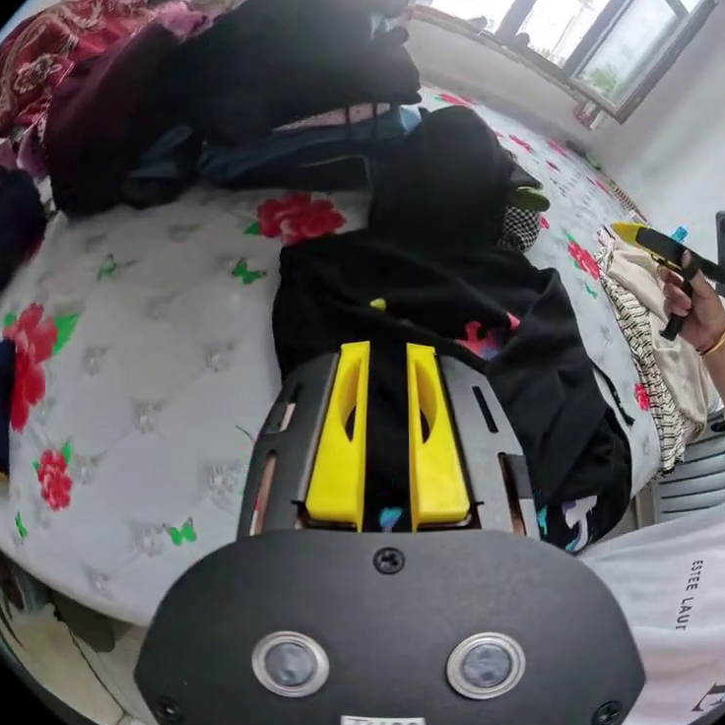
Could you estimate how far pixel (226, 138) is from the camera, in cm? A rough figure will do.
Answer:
35 centimetres from the camera.
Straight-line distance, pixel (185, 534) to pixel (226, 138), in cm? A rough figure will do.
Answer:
The distance is about 60 centimetres.
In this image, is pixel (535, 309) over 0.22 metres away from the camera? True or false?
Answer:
True
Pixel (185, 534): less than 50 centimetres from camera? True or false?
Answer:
True
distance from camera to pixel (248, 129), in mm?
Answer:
It's 351 millimetres away.
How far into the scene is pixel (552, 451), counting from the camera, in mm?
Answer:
Looks like 370 millimetres.
